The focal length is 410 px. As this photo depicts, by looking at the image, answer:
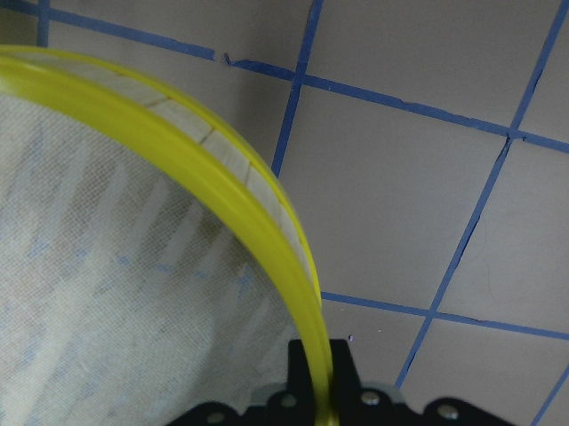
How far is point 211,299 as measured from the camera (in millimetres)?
158

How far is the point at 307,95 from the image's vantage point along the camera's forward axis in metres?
0.411

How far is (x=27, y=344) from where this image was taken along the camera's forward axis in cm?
16.7

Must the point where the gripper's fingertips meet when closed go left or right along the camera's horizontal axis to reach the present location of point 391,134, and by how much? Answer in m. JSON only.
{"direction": "right", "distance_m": 0.096}

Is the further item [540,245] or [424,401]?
[424,401]

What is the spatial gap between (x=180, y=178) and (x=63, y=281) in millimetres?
88

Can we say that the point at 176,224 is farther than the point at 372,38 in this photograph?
No

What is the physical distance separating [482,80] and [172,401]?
1.332ft

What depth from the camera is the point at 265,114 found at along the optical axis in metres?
0.415

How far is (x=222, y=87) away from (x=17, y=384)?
305 millimetres

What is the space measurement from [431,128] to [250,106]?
0.625 ft

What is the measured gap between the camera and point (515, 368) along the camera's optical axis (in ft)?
1.879

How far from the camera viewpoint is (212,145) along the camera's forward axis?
11.7 centimetres

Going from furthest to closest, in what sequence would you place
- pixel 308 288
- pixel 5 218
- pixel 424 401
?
pixel 424 401 > pixel 5 218 > pixel 308 288

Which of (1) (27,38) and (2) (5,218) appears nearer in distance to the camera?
(2) (5,218)

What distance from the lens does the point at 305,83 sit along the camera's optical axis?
407mm

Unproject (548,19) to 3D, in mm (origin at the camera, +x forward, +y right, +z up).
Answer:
(399, 253, 187)

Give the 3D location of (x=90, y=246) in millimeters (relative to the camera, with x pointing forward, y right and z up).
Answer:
(149, -72, -13)

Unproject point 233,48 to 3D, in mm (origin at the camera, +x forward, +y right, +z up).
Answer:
(390, -54, 154)

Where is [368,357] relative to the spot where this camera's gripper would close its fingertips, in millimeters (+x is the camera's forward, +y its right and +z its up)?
(385, 93, -135)

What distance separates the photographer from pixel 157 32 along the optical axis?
380 millimetres

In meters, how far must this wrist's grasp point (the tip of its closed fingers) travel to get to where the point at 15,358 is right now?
0.125

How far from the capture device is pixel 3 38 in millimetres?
372

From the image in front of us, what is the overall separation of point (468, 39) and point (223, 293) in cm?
37.4

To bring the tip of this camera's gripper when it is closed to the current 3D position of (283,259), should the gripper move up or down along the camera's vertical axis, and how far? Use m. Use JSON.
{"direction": "up", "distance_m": 0.047}

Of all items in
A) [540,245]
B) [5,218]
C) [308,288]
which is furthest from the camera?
[540,245]

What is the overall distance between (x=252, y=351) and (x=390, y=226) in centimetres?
33.7
